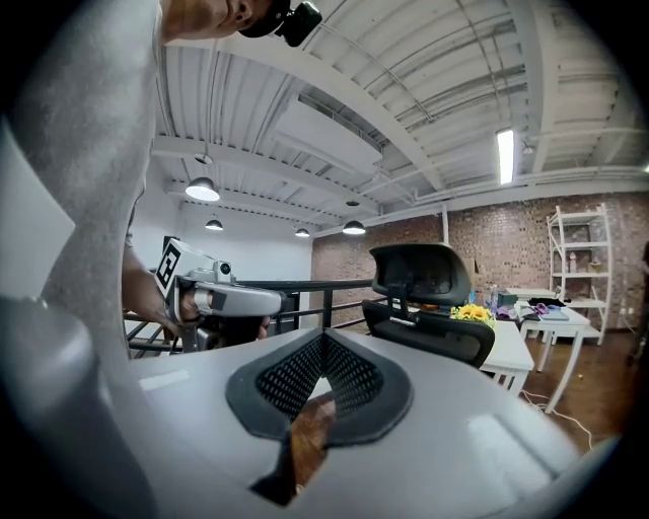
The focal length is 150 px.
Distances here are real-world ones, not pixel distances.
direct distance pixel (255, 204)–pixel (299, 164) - 7 ft.
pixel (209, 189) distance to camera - 5 ft.
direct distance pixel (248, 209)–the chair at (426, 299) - 21 ft.
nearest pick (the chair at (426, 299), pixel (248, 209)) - The chair at (426, 299).
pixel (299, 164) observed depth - 9 ft.
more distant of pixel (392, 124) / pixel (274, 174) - Pixel (274, 174).
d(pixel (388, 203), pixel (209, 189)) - 14 ft.
